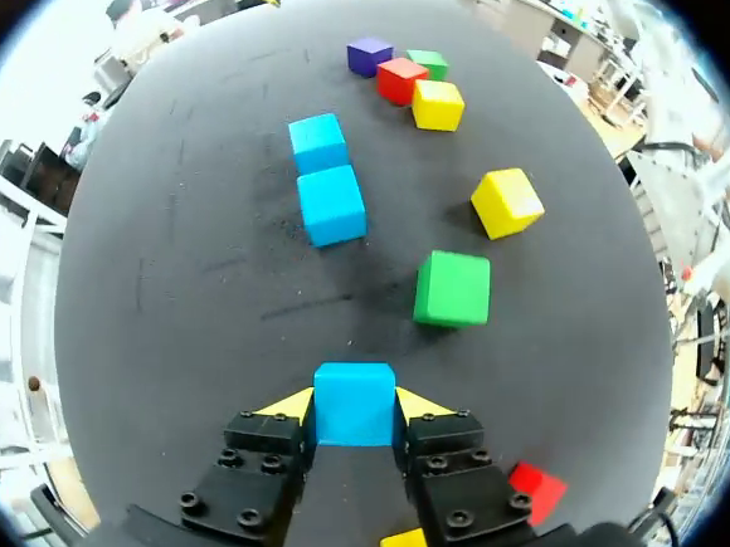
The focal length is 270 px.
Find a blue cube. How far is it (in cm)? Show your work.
Pixel: (334, 210)
Endpoints: (303, 213), (361, 198)
Size in pixels = sqrt((361 - 303)**2 + (213 - 198)**2) = 60 px
Real size ~ 2.9 cm
Depth = focal length * real size / size in pixels = 270 * 2.9 / 60 = 13.1 cm
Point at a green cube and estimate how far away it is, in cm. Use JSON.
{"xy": [454, 279], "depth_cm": 11.4}
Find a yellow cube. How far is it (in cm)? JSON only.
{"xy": [437, 103], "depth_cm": 14.2}
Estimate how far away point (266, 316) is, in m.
0.14
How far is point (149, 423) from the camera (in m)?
0.13
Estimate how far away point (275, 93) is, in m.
0.18
